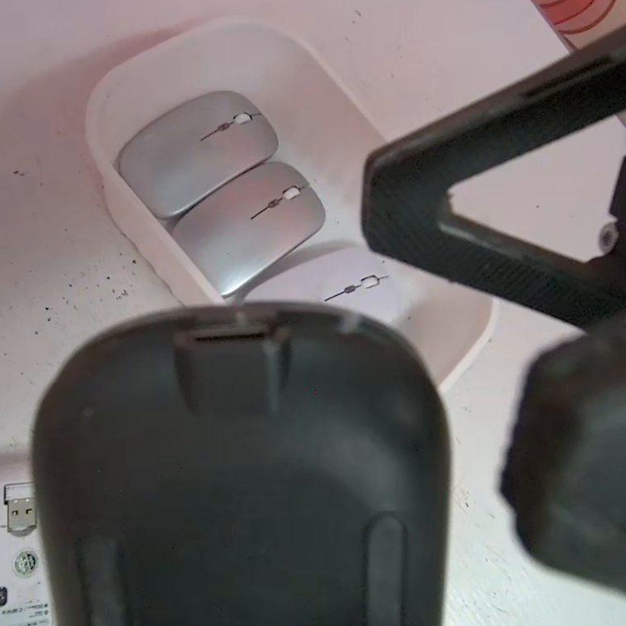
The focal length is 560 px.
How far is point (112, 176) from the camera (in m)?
0.315
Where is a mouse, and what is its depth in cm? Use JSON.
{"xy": [215, 137], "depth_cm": 39.3}
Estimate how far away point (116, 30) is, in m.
0.397
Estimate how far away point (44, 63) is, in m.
0.370
